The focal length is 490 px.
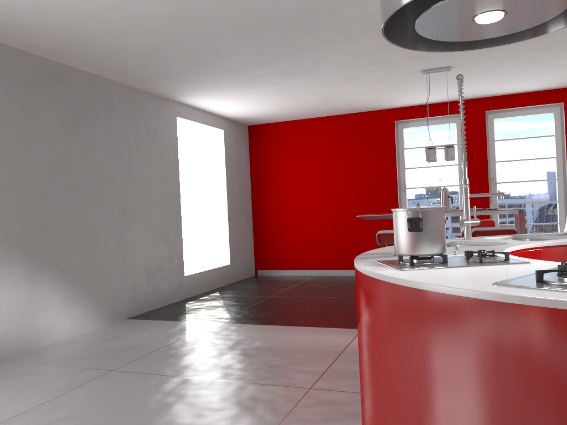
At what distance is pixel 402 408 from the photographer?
57.7 inches

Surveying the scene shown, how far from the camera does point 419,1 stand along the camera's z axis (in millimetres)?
1785

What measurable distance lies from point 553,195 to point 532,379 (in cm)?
673

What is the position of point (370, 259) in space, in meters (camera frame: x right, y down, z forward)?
(0.36, 0.19, 2.00)

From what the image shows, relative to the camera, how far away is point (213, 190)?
775 cm

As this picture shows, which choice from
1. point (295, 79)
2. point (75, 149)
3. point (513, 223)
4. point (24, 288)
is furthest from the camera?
point (513, 223)

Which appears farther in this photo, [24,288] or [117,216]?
[117,216]

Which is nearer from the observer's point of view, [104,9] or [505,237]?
[505,237]

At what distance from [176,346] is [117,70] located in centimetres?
282

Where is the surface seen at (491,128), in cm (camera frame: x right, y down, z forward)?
(305, -124, 720)

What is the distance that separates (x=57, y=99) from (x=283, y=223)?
4.44m

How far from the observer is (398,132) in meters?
7.69

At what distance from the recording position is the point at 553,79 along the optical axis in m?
6.28

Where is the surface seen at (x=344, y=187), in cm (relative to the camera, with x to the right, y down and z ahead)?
(99, -41, 791)

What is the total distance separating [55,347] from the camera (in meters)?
4.29

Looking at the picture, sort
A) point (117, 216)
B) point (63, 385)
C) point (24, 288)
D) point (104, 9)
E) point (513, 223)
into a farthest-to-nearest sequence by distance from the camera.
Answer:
point (513, 223) → point (117, 216) → point (24, 288) → point (104, 9) → point (63, 385)

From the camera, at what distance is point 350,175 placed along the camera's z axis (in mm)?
7867

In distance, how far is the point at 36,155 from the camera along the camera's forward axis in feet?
14.3

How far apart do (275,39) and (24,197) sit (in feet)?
8.40

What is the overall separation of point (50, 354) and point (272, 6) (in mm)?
3288

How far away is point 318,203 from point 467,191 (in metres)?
5.30

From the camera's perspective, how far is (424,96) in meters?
6.85

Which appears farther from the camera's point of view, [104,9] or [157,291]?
[157,291]
